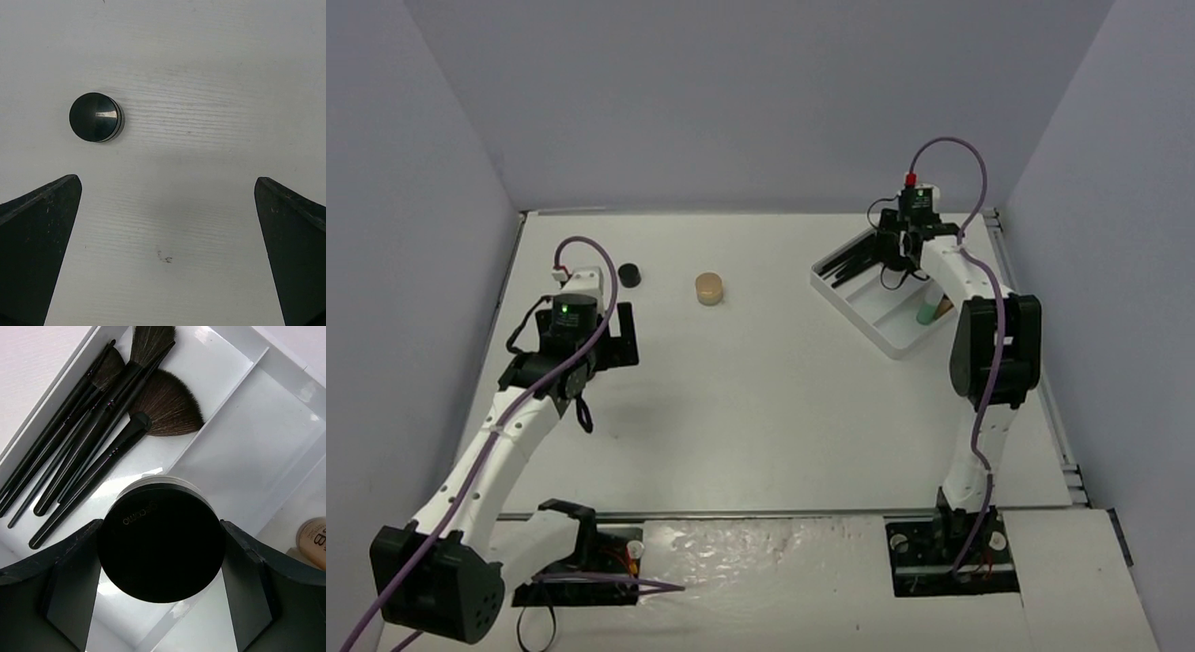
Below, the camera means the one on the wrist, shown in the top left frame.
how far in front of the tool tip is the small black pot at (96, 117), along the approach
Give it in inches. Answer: approximately 4.3 in
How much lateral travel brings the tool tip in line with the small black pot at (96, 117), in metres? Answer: 0.069 m left
